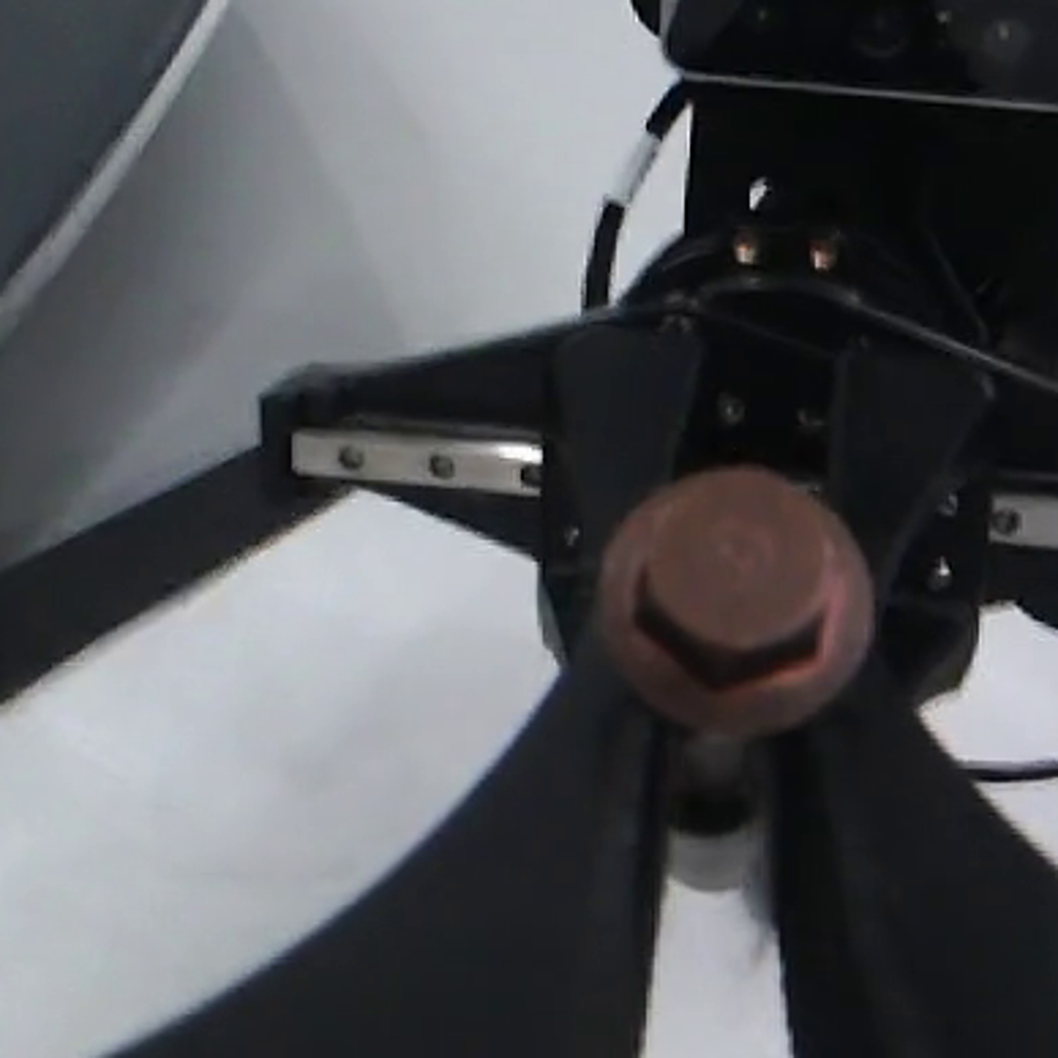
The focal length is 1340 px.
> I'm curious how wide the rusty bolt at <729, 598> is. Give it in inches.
0.7 in
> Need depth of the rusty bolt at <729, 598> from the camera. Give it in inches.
3.5 in
